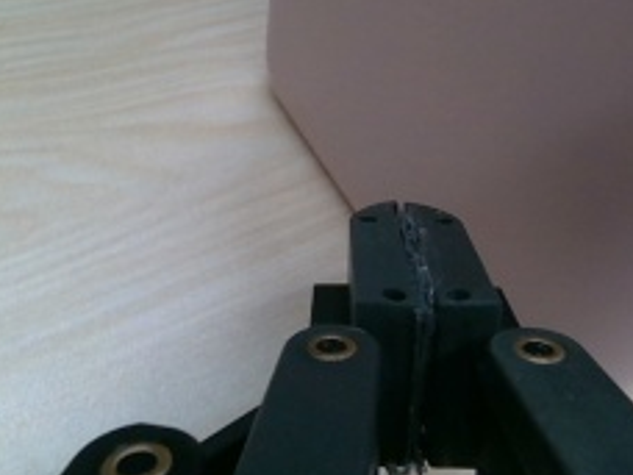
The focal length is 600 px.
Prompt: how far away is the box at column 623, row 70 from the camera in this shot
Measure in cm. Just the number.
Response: 8.5

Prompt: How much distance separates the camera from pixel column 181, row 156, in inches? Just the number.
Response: 7.1

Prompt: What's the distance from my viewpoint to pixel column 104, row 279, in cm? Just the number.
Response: 15.2

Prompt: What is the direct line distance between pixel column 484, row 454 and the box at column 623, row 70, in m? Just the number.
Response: 0.058

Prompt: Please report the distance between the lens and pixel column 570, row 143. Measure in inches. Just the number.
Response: 3.4

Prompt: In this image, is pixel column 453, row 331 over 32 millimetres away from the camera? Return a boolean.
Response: True

